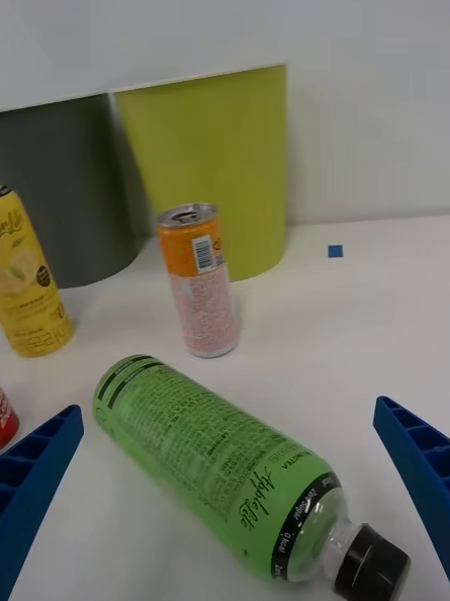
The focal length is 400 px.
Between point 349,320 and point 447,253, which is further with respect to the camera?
point 447,253

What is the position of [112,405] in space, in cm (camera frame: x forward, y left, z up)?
(25.9, 7.3, -6.8)

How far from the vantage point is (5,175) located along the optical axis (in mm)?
451

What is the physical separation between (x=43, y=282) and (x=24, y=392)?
0.106 m

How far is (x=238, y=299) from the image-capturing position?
0.455m

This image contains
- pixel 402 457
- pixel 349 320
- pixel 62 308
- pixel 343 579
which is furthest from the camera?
pixel 62 308

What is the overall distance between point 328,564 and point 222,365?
19.8 centimetres

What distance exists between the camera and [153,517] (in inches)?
9.70

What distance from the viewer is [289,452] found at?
0.199m

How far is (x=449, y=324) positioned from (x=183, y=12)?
19.14 inches

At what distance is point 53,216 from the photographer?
48.7cm

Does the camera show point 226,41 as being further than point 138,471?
Yes

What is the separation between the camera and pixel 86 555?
9.13 inches

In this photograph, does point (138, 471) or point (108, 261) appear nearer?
point (138, 471)

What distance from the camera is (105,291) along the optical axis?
0.522 meters

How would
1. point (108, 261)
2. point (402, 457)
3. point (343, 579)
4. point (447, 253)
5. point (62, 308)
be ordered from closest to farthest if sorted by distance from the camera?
point (402, 457) → point (343, 579) → point (62, 308) → point (447, 253) → point (108, 261)

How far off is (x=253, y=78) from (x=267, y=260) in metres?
0.206

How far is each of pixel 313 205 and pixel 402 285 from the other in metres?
0.227

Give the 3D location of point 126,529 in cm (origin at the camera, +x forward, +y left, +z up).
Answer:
(24.2, 6.0, -14.0)

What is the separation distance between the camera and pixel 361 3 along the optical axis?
46.5 cm

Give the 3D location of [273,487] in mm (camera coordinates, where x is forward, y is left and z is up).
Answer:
(184, -23, -87)

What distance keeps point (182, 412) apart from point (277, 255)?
1.058 ft

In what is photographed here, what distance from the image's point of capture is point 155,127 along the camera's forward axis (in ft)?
1.305
